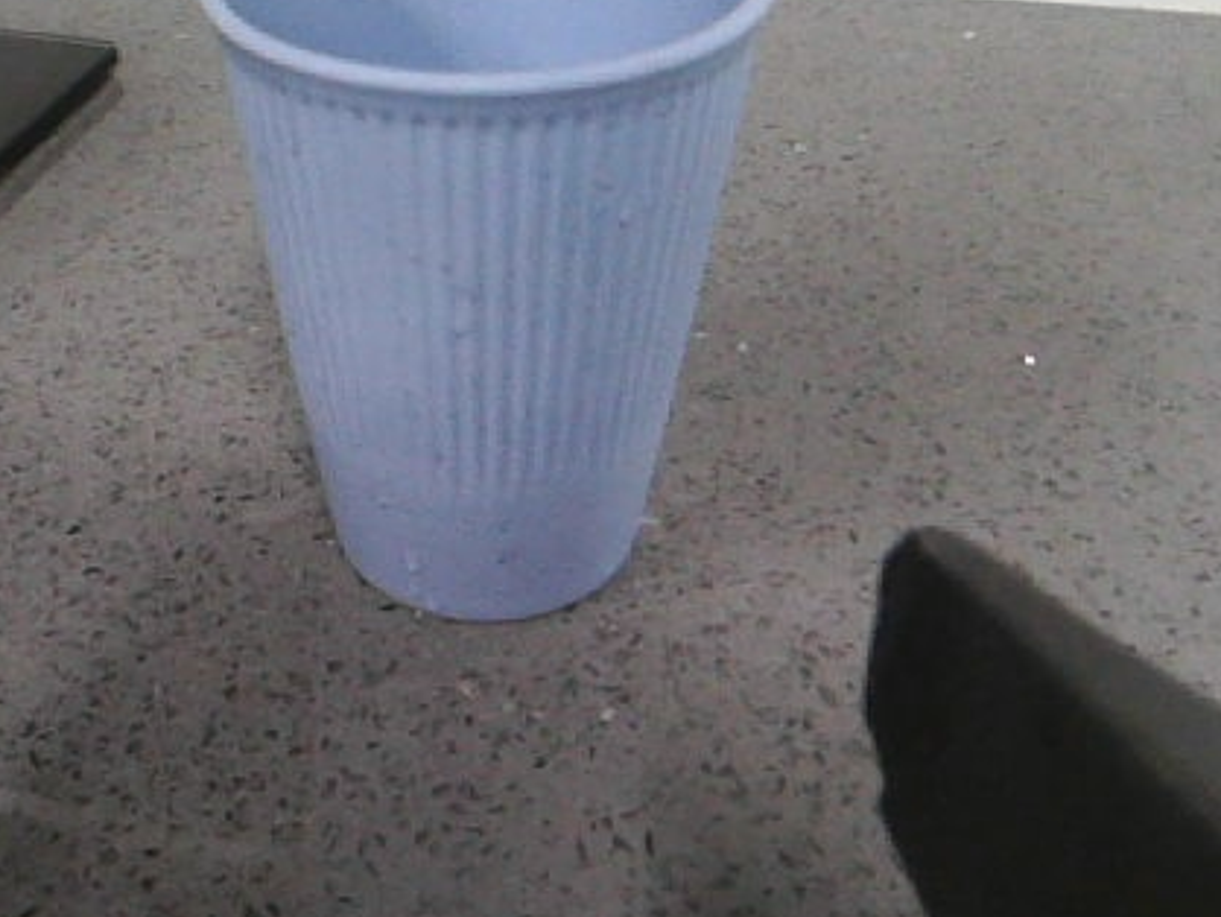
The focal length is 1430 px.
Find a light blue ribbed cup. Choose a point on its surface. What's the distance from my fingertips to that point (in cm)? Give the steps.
Where the fingertips would meet: at (428, 641), depth ≈ 11.7 cm
Light blue ribbed cup: at (439, 18), depth ≈ 22.8 cm
Ahead = object depth − fingertip depth = 22.8 − 11.7 = 11.1 cm
Right of the fingertips ≈ 0.2 cm
Down from the fingertips ≈ -6.9 cm
Total distance = √(ahead² + right² + down²) = √(11.1² + 0.2² + (-6.9)²) = 13.1 cm
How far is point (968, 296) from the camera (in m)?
0.32
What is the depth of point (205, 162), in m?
0.38
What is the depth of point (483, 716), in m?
0.22
